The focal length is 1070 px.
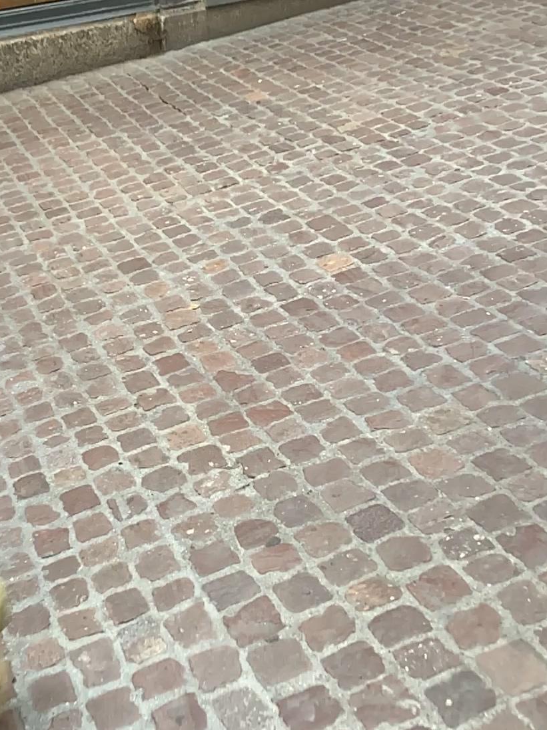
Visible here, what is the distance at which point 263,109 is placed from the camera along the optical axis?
16.0 feet

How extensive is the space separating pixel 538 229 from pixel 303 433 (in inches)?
49.6

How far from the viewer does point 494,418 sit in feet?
8.07

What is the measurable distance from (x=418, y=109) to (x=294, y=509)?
2743 millimetres

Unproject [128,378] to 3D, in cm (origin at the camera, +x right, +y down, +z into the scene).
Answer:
(-39, 4, 287)

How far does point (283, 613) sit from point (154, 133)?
3.22 m

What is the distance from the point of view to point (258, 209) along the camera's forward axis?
385 cm

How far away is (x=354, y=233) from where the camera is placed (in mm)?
3527

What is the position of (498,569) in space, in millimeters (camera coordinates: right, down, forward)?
(417, 378, 2005)

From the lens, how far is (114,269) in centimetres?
355

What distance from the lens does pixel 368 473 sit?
2.34 m

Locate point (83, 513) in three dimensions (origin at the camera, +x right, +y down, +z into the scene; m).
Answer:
(-0.42, 0.33, 2.34)

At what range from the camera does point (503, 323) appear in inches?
112

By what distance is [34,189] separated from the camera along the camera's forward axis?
14.2 feet

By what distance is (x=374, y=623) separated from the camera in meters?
1.93
